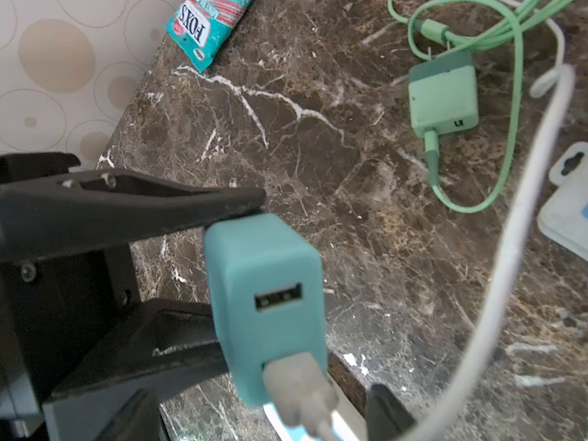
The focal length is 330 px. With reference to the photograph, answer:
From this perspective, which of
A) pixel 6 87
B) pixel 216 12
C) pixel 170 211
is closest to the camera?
pixel 170 211

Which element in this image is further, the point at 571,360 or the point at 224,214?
the point at 571,360

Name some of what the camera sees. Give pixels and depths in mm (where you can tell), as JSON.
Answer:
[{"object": "green charger", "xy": [443, 98], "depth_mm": 238}, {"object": "white cable", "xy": [517, 239]}, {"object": "teal plug", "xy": [265, 290], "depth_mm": 80}]

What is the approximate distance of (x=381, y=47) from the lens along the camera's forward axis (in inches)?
11.71

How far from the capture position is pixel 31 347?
9.8 centimetres

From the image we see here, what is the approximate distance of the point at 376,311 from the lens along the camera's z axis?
0.856 feet

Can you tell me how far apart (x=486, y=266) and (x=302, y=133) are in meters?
0.185

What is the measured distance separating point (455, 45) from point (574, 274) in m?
0.167

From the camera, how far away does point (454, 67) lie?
0.237 meters

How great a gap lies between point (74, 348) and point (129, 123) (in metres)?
0.473

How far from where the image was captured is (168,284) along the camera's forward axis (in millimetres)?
394

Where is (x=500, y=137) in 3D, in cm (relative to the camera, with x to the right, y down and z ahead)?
(13.8, -5.3, 23.9)

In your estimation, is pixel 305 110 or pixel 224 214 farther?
pixel 305 110

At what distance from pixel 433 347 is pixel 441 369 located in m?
0.013

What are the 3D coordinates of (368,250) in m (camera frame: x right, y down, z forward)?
(0.058, 0.022, 0.272)

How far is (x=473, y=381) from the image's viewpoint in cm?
21.9

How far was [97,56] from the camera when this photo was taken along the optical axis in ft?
1.679

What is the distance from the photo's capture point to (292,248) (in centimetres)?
8.3
